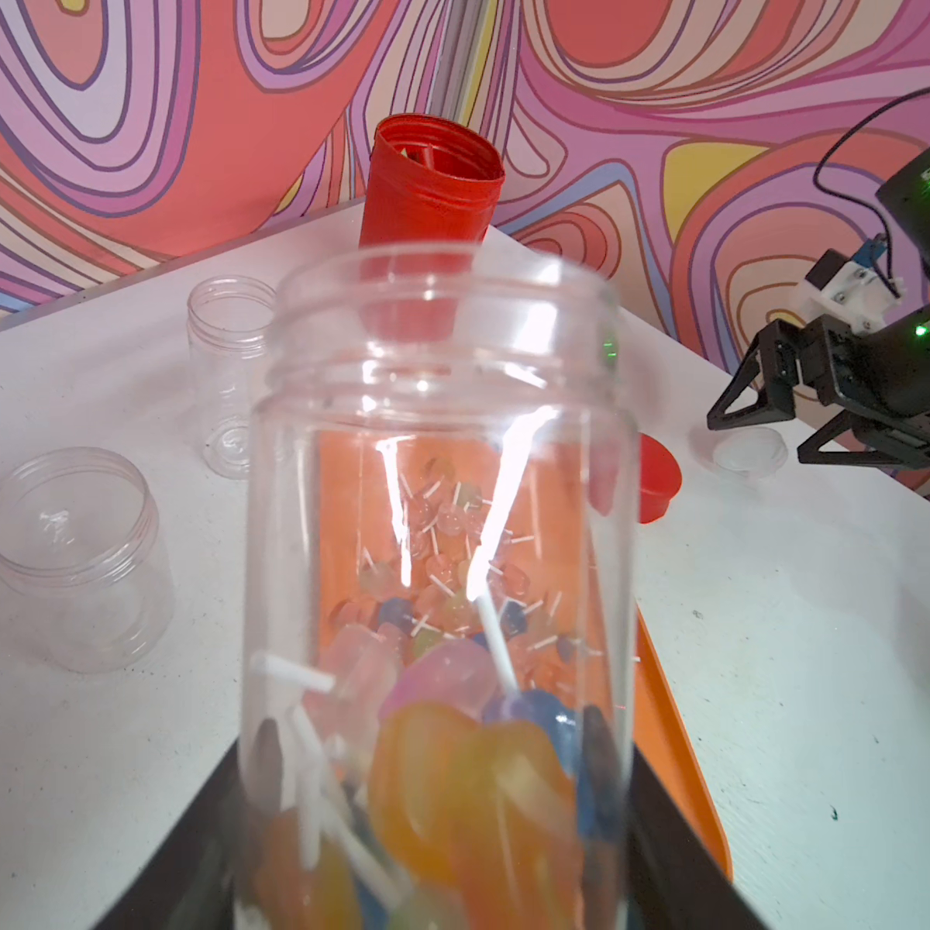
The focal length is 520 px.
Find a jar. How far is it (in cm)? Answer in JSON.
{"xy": [229, 308], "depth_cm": 29.6}
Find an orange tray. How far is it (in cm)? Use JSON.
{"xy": [663, 744], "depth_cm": 30.9}
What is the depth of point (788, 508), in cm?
46.6
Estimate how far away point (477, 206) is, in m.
0.401
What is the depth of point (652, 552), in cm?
40.2
